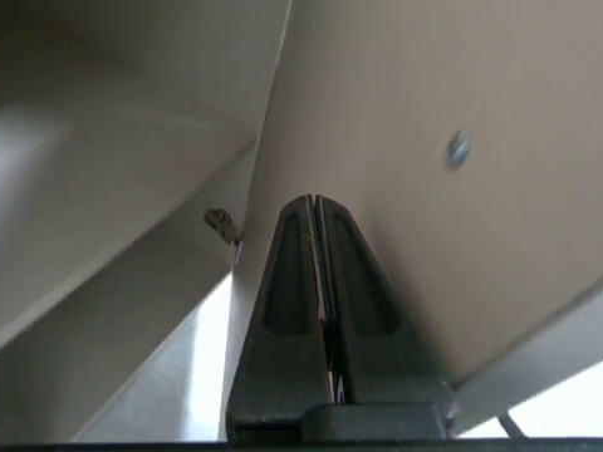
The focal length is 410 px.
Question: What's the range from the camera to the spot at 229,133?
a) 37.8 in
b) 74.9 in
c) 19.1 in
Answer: c

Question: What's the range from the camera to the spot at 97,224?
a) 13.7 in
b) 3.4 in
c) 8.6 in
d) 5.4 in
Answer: a

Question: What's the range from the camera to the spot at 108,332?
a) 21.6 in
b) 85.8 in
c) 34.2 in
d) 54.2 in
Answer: a

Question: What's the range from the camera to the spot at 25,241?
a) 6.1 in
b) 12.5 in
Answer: b

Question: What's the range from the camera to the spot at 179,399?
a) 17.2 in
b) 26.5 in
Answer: b

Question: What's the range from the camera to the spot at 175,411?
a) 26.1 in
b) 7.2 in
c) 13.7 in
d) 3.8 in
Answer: a

